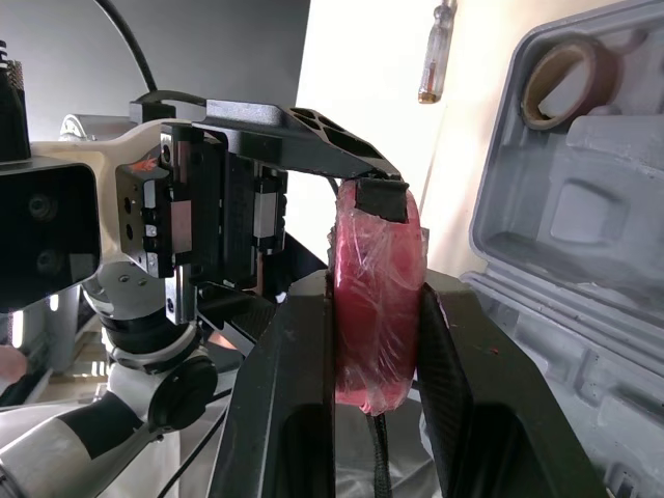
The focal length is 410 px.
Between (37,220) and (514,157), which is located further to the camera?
(514,157)

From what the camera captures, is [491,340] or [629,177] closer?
[491,340]

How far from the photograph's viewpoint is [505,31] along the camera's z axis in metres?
0.253

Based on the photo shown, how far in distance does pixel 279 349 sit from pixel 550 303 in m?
0.165

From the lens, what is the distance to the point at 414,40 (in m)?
0.352

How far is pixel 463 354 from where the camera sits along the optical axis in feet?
0.211

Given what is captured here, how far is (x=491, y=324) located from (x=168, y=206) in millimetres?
109

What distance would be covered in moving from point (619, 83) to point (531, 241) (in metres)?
0.080

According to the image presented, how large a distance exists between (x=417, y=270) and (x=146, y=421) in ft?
0.988

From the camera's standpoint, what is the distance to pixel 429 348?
7.5 centimetres

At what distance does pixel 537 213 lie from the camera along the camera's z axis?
21.1cm

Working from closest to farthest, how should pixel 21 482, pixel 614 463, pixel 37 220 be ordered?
1. pixel 37 220
2. pixel 614 463
3. pixel 21 482

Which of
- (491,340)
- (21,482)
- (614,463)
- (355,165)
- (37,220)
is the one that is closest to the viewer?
(491,340)

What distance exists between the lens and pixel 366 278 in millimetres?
80

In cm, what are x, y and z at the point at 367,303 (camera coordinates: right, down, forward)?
(0.7, 1.1, 8.1)

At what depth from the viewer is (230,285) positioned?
0.557 feet

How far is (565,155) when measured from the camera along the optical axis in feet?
0.651

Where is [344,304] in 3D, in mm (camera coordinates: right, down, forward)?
(2, 11, 81)

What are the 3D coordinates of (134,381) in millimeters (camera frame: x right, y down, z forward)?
(-146, 99, 297)

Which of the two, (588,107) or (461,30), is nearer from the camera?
(588,107)

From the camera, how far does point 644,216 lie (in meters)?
0.163

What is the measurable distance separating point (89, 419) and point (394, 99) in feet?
1.177

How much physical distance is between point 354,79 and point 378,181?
41.3 cm
